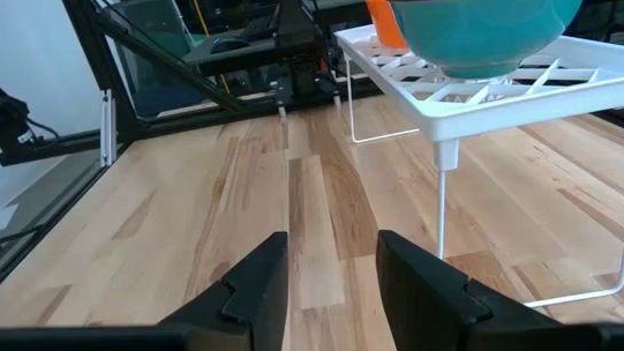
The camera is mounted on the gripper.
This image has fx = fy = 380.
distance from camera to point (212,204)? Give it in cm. 46.5 centimeters
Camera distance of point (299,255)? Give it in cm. 35.1 centimeters
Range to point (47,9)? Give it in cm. 280.7 centimeters
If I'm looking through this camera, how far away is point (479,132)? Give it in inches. 7.3 inches
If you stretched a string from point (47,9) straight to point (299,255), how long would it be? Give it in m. 3.458 meters
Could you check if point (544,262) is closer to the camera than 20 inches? Yep
